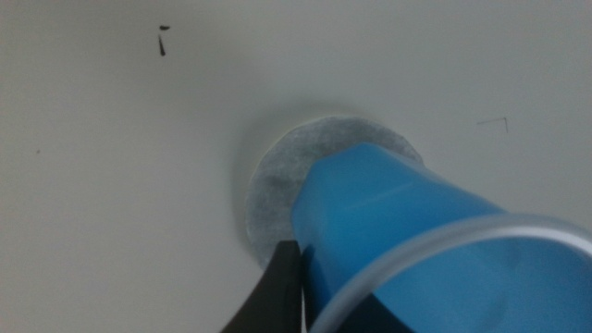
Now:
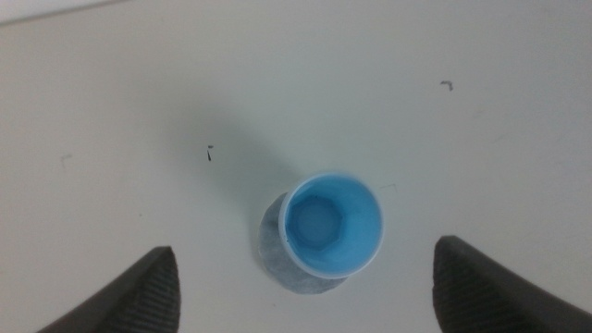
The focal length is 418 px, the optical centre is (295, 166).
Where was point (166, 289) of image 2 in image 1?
on the gripper
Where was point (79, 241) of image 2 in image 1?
out of view
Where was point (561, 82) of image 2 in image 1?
out of view
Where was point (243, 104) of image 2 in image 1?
out of view
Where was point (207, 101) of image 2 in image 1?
out of view
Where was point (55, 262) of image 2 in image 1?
out of view
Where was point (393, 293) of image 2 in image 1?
hidden
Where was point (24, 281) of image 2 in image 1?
out of view
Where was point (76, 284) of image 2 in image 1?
out of view
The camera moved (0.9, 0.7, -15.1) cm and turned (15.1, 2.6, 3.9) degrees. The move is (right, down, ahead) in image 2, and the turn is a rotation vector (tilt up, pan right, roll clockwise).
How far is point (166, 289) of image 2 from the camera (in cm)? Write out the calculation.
In image 1: it moves with the camera, so can't triangulate
Depth by eye ≈ 11.0 cm
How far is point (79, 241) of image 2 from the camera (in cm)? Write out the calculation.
In image 1: out of view, so can't triangulate
Depth by eye ≈ 32.6 cm
